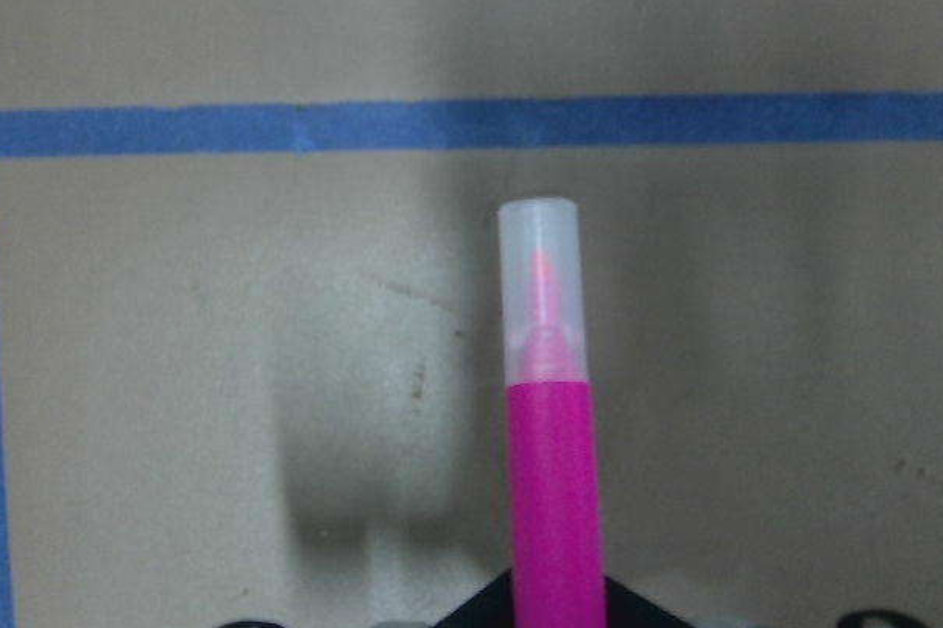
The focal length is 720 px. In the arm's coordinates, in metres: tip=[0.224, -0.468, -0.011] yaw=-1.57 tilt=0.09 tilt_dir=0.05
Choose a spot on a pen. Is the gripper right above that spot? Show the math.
Pen: at (560, 617)
Where the gripper would land: (546, 583)
Gap right in the picture ≈ -0.001 m
Gap up in the picture ≈ 0.013 m, after correcting for the viewing angle (in raw pixels, the point is below the landing spot)
Picture right, in the arm's axes = (cos(yaw), sin(yaw)) = (cos(-1.57), sin(-1.57)) = (0.001, -1.000)
Picture up, in the arm's axes = (-sin(yaw), cos(yaw)) = (1.000, 0.001)
Move = gap right * picture right + gap up * picture up = -0.001 * (0.001, -1.000) + 0.013 * (1.000, 0.001) = (0.013, 0.001) m
Target = tip + move = (0.224, -0.468) + (0.013, 0.001) = (0.237, -0.467) m
Distance to move = sqrt(0.013^2 + 0.001^2) = 0.013 m
Lined up (within 0.02 m)? 0.013 < 0.02, so yes
